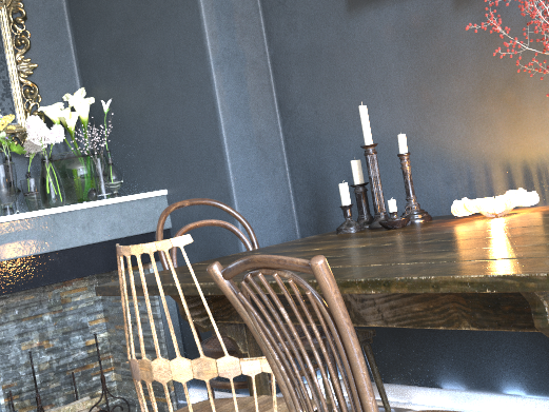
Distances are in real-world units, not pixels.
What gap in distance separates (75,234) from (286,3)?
1.27 m

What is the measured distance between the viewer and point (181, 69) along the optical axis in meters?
3.88

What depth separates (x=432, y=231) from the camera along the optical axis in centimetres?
260

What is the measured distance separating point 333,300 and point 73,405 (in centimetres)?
276

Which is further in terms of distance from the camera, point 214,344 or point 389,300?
point 214,344

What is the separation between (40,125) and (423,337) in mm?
1834

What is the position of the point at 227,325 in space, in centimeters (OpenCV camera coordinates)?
(-14, 35, 272)

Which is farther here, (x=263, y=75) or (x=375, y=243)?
(x=263, y=75)

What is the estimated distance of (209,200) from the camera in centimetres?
331

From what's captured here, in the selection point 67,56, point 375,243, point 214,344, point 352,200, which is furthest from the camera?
point 67,56

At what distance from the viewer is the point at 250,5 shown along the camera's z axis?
3866mm

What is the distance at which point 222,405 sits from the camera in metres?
2.48

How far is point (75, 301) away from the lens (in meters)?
4.43

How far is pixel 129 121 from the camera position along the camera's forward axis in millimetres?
4276

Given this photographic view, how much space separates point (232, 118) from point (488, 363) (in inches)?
54.6

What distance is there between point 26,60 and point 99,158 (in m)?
0.64

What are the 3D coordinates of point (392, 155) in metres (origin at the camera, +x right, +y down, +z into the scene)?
(0.44, -0.19, 3.44)

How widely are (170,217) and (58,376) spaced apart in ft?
3.08

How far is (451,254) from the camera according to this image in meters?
1.97

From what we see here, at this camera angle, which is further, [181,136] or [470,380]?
[181,136]

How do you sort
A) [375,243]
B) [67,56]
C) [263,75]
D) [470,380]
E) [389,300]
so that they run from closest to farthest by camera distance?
[389,300]
[375,243]
[470,380]
[263,75]
[67,56]

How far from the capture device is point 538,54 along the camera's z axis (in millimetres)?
2880

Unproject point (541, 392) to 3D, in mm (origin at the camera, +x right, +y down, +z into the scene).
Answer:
(883, 617, 3075)
